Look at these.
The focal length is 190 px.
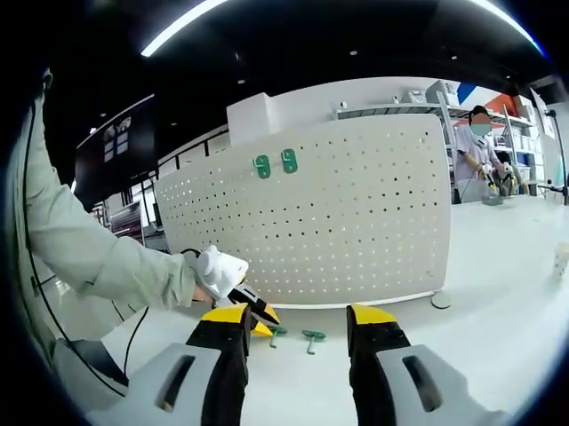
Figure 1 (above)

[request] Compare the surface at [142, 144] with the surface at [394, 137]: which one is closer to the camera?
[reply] surface at [394, 137]
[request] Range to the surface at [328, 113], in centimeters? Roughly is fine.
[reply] 254
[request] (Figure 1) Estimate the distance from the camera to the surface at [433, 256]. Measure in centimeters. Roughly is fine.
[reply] 29
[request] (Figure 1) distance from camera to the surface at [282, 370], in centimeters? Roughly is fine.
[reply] 23
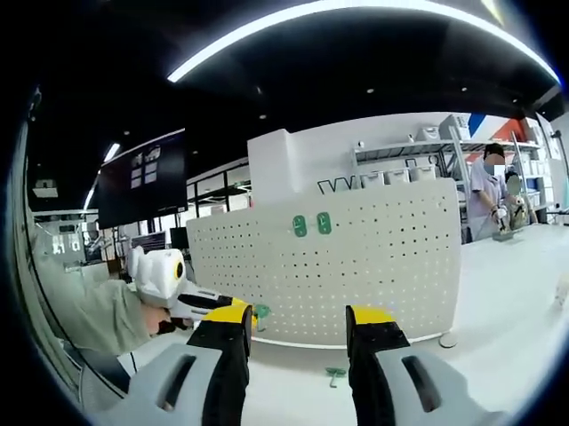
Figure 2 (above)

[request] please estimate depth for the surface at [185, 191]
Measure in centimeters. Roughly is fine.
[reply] 63
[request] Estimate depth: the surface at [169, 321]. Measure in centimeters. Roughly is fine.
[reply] 19
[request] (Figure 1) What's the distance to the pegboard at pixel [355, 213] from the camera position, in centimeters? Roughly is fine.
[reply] 32
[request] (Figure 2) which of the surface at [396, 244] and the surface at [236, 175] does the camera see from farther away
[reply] surface at [236, 175]
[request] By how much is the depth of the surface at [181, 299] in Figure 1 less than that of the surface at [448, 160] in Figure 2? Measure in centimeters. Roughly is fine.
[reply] 196
